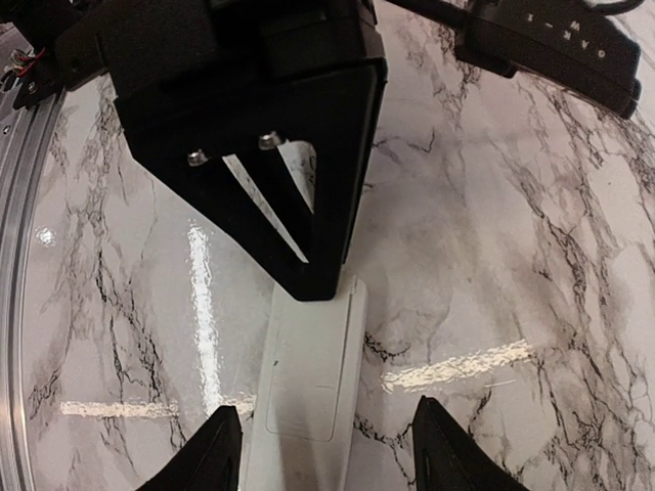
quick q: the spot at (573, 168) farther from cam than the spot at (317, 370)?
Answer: yep
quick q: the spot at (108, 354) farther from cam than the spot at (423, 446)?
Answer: yep
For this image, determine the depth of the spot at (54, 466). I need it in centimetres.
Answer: 13.0cm
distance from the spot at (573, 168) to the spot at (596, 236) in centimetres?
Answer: 4.0cm
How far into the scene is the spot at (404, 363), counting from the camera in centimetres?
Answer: 13.5cm
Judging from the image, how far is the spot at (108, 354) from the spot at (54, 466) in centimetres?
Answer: 8.3cm
